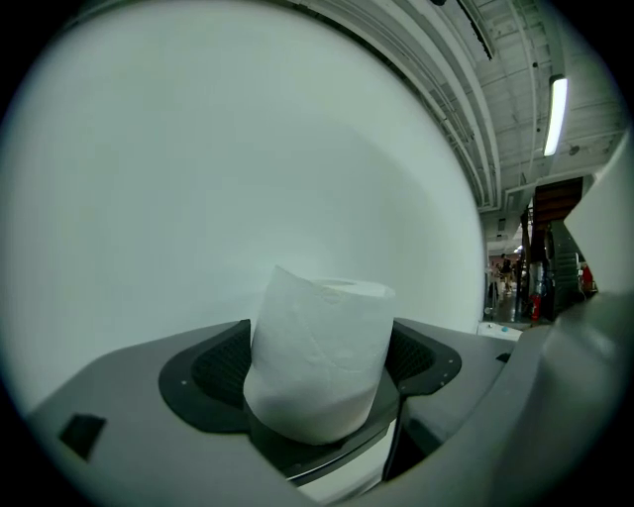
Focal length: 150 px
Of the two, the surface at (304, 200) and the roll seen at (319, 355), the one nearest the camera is the roll seen at (319, 355).
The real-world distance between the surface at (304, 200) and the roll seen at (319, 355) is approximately 13 centimeters.
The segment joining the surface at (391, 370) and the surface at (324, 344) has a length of 5 centimeters.
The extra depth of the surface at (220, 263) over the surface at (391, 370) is 3 centimeters.
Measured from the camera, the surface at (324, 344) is 7 centimeters away.
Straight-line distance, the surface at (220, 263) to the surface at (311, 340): 9 centimeters.
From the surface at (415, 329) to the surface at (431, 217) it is 34 centimeters.
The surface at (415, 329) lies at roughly 7 centimeters from the camera.
